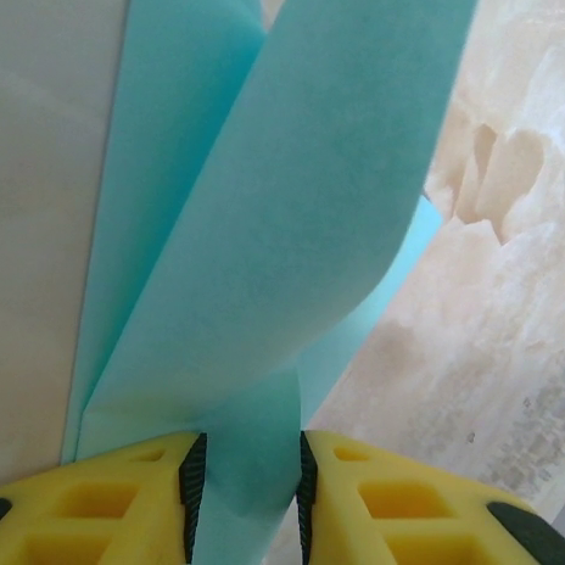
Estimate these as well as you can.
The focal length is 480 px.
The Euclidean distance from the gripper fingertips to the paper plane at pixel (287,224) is 5 centimetres.
